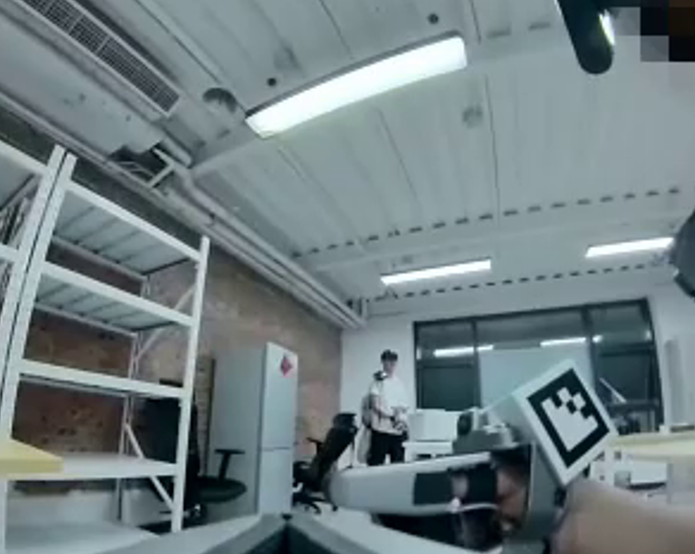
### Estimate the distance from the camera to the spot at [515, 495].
0.18 meters

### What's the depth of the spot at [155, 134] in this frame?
2.01 meters

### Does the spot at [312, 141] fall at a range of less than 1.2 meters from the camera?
no

